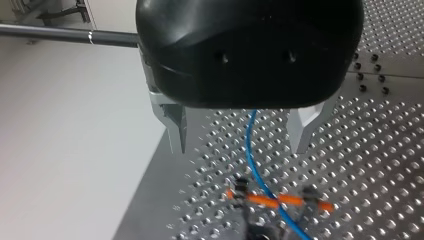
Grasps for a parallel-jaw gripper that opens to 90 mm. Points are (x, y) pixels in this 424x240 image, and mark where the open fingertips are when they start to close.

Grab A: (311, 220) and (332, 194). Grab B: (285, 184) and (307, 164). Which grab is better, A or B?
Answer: A

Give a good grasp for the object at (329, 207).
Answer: [[314, 217], [330, 197]]

